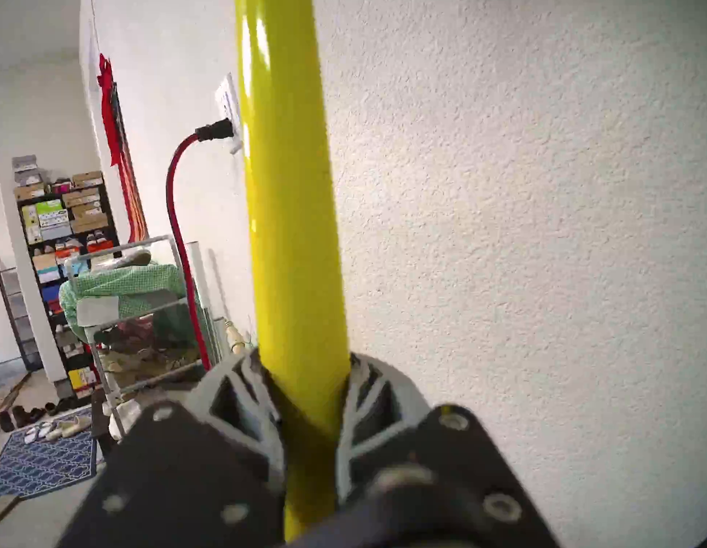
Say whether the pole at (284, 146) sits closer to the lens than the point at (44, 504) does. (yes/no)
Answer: yes
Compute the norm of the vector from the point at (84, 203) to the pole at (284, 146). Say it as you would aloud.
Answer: three hundred forty-five centimetres
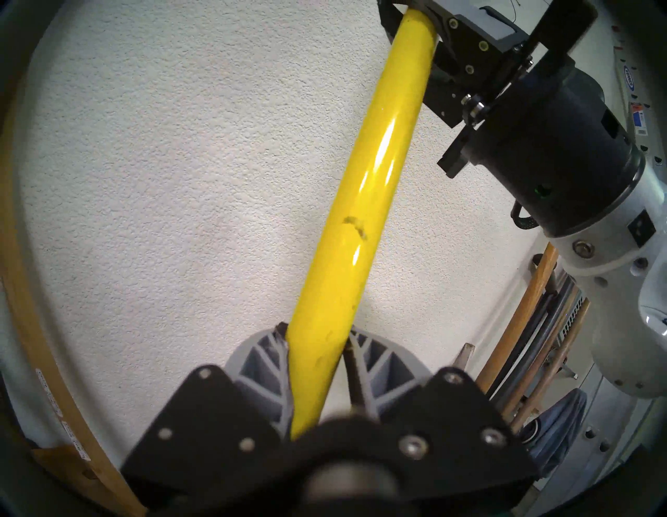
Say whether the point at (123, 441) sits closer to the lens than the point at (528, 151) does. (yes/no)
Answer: no
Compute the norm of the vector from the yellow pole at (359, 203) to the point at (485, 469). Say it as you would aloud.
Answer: ten centimetres
